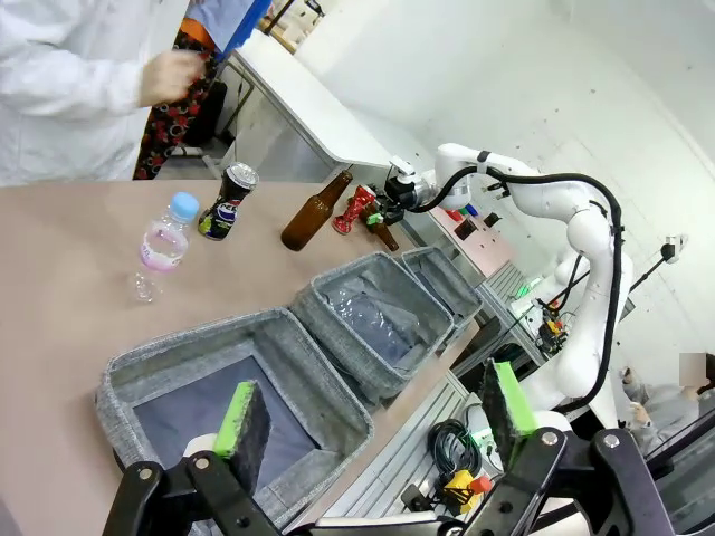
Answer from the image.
Question: I'm trying to figure out if the spot at (250,87) or the spot at (326,136) is closer to the camera. Which?
Answer: the spot at (326,136)

Question: I'm trying to figure out if the spot at (626,185) or the spot at (108,96) is closer to the camera. Which?
Answer: the spot at (108,96)

Question: I'm trying to figure out if the spot at (360,213) or the spot at (542,49) is closer to the camera. Which?
Answer: the spot at (360,213)

Question: What's the z-distance of the spot at (87,200) from the camera?
Answer: 51 centimetres

Question: Estimate, in the real 3D scene, the distance from the spot at (542,49) to the spot at (108,96).
Answer: 362 centimetres

Question: Q: distance between the spot at (326,136) and the spot at (360,213)?
Answer: 51 centimetres

